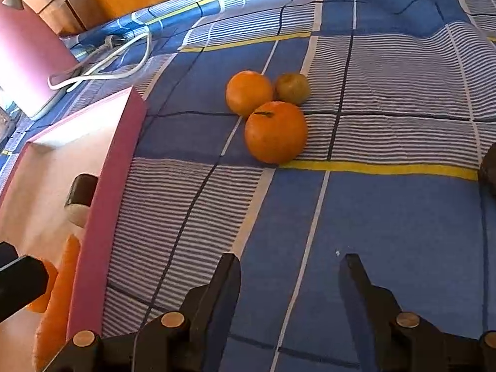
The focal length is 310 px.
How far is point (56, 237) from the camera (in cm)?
20.4
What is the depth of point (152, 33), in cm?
40.5
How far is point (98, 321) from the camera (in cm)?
14.7
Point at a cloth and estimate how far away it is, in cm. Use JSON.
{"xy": [421, 71], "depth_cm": 21.3}
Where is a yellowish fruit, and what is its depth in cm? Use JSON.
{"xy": [291, 87], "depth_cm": 21.1}
